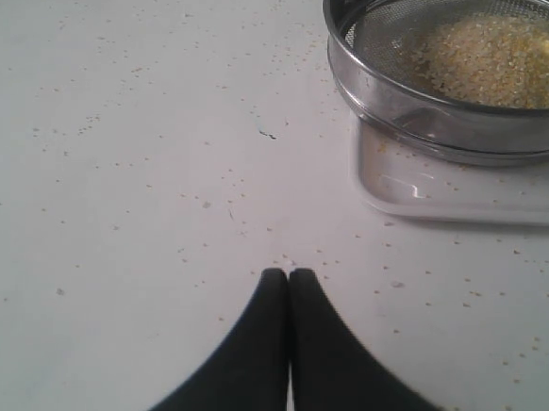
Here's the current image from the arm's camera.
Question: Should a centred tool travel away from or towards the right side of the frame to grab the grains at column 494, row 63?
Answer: Towards.

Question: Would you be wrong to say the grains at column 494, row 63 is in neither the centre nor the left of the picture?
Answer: No.

